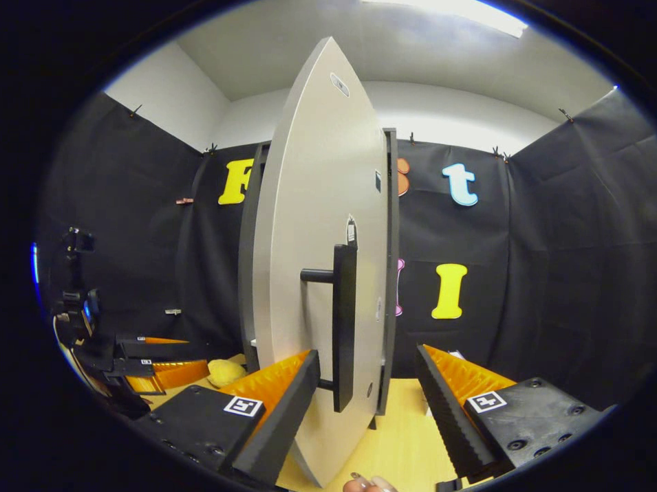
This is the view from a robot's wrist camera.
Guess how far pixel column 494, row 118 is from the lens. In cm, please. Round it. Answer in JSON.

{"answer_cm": 89}

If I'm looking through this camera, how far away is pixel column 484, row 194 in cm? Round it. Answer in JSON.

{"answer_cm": 82}

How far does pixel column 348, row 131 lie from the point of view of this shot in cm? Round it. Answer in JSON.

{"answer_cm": 24}

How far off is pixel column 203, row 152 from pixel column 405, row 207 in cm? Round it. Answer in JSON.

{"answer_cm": 138}

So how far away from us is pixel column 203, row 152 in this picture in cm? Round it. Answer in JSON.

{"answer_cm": 123}

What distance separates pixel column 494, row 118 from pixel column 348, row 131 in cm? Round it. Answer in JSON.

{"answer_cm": 145}

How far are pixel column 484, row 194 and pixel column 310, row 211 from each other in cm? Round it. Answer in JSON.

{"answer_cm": 102}

